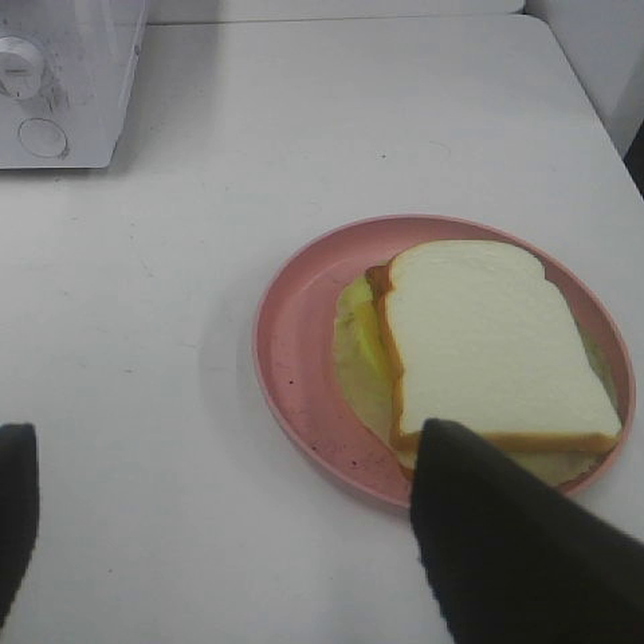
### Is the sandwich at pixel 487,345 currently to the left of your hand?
no

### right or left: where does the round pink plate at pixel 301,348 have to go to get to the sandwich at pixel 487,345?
right

